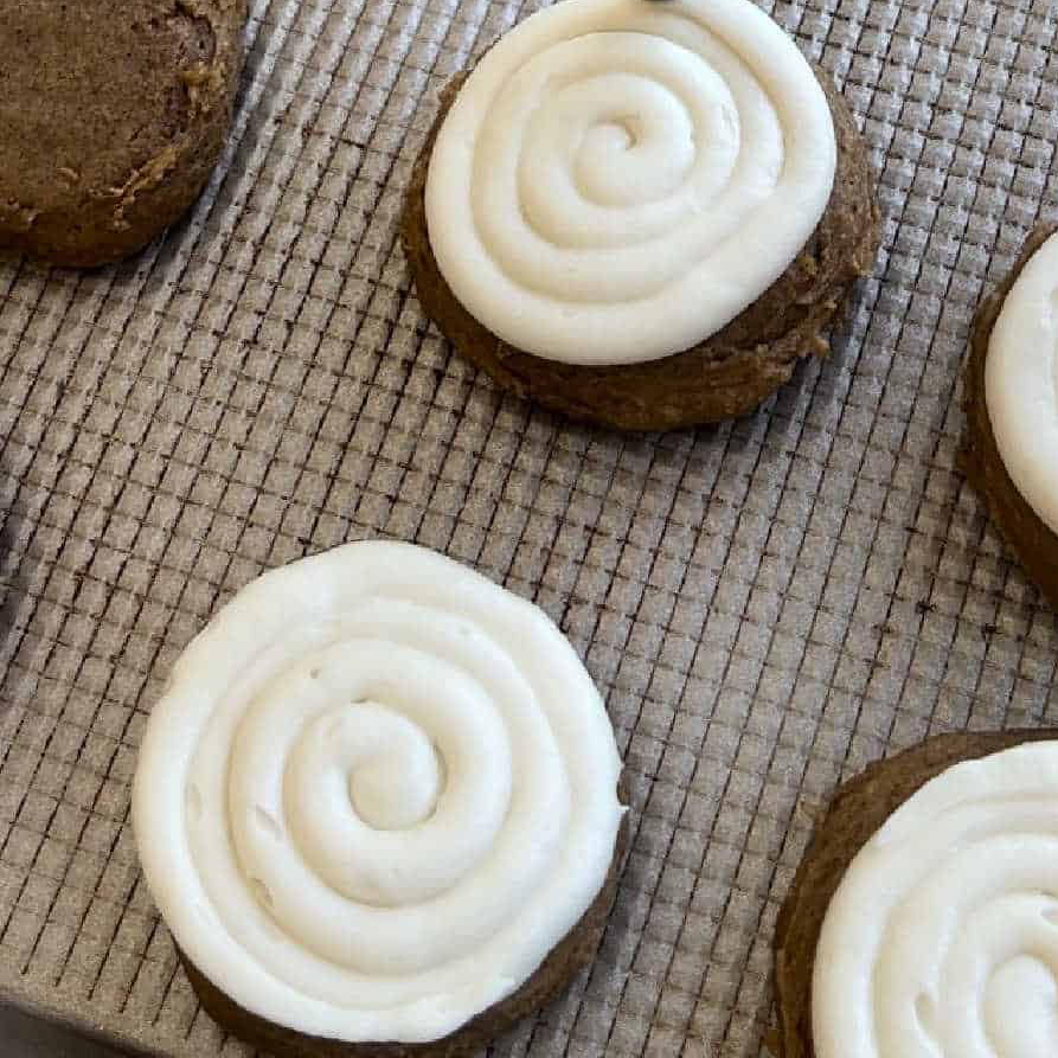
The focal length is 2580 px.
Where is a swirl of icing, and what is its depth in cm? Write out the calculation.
Position in the image: (377, 796)
Endpoints: (279, 1024), (470, 570)
Span in the image = √((470 - 279)² + (1024 - 570)²) = 493 px
Actual span ≈ 6.3 cm
Depth = focal length · actual span / span in the image = 2580 · 6.3 / 493 = 33.0 cm
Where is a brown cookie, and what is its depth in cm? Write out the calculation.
Position in the image: (705, 364)
Endpoints: (460, 351), (870, 265)
Span in the image = √((870 - 460)² + (351 - 265)²) = 419 px
Actual span ≈ 5.8 cm
Depth = focal length · actual span / span in the image = 2580 · 5.8 / 419 = 35.7 cm
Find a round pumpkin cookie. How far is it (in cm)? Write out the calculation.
Position in the image: (642, 211)
Endpoints: (406, 251), (870, 171)
Span in the image = √((870 - 406)² + (251 - 171)²) = 471 px
Actual span ≈ 6.5 cm
Depth = focal length · actual span / span in the image = 2580 · 6.5 / 471 = 35.6 cm
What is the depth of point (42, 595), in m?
0.361
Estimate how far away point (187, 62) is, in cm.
37.1
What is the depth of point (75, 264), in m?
0.372
